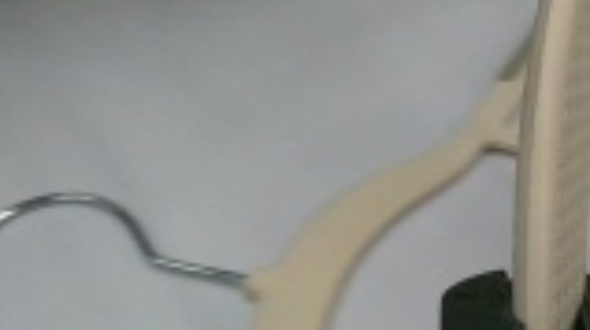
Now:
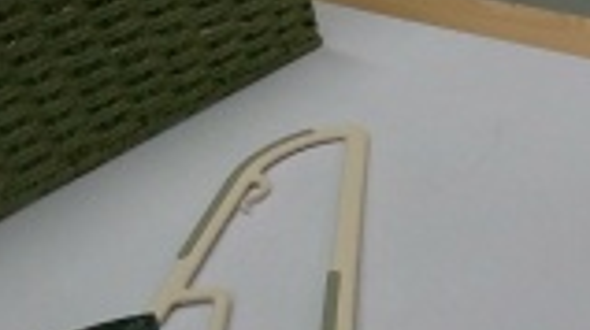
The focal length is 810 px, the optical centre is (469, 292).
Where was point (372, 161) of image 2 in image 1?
out of view
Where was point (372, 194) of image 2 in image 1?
out of view
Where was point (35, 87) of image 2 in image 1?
out of view
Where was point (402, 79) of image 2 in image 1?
out of view
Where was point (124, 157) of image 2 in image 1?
out of view
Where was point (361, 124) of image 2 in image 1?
out of view
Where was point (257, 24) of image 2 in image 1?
out of view
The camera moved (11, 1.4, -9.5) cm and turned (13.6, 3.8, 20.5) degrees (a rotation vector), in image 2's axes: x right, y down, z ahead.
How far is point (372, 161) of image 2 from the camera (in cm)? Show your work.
Match in image 1: out of view, so can't triangulate
Depth ~ 42.7 cm
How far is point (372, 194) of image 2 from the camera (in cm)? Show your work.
Match in image 1: out of view, so can't triangulate
Depth ~ 40.2 cm
